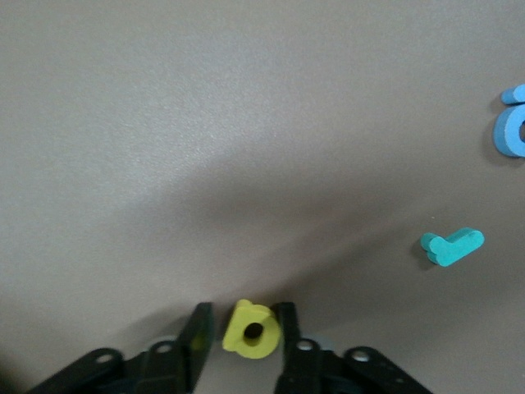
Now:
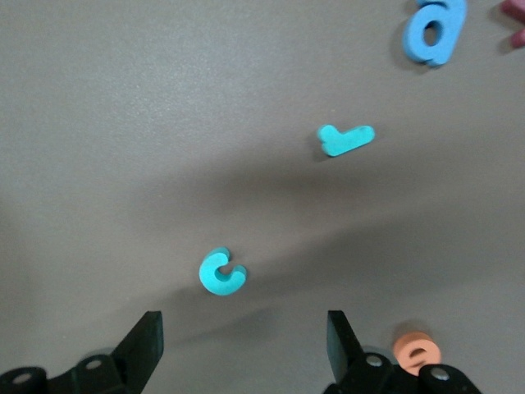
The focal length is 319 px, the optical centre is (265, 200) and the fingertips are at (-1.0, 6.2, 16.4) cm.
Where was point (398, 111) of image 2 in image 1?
[499, 207]
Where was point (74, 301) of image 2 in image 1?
out of view
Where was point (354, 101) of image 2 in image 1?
[453, 204]
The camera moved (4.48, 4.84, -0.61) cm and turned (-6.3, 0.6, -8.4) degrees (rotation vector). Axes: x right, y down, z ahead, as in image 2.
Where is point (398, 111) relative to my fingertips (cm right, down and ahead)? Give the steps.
In image 1: (499, 207)
Lens distortion: small
Without the rotation = (499, 207) rotated by (6.3, -0.6, 8.4) degrees = (492, 206)
Shift in y = 206 - 111 = 95 px
Pixels from centre = 206 - 200 = 6 px
Depth = (focal length * move down - pixels from centre * move ahead) / shift = (319 * 4.84 - 6 * (-0.61)) / 95 = (1543.96 - (-3.66)) / 95 = 1547.62 / 95 = 16.3 cm
Right of the camera = (x - centre x) * depth / focal length = (398 - 265) * 16.3 / 319 = 6.8 cm
Down from the camera = (y - centre y) * depth / focal length = (111 - 200) * 16.3 / 319 = -4.5 cm
Offset = (right, down, depth) - fingertips = (6.8, -4.5, 16.3) - (-1.0, 6.2, 16.4) = (7.8, -10.7, -0.1) cm
If I closed now, would that point be between the fingertips? no
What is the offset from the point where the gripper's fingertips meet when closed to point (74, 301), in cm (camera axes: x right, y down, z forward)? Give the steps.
In image 1: out of view, so can't triangulate
Depth ~ 17.8 cm
Right of the camera ~ -10.8 cm
Down from the camera ~ 5.7 cm
Offset = (right, down, depth) - fingertips = (-10.8, 5.7, 17.8) - (-1.0, 6.2, 16.4) = (-9.8, -0.5, 1.4) cm
If I closed now, would that point be between the fingertips? no
